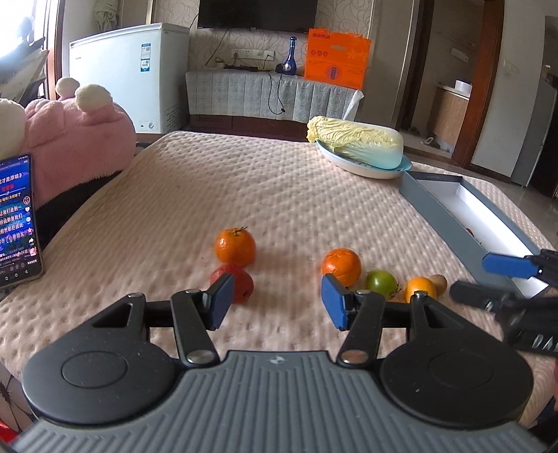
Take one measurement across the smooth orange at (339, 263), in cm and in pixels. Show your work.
Physical span ≈ 3.8 cm
Edge pixels: (325, 256), (360, 274)
Apparent span = sqrt((360 - 325)^2 + (274 - 256)^2) = 39 px
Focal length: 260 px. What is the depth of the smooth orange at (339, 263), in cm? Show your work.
Distance from the camera = focal length * physical span / apparent span = 260 * 3.8 / 39 = 25.3 cm
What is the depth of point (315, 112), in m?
1.695
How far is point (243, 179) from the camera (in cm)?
40.1
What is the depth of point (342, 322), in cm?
10.2
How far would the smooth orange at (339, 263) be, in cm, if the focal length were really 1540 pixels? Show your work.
Distance from the camera = focal length * physical span / apparent span = 1540 * 3.8 / 39 = 150.1 cm
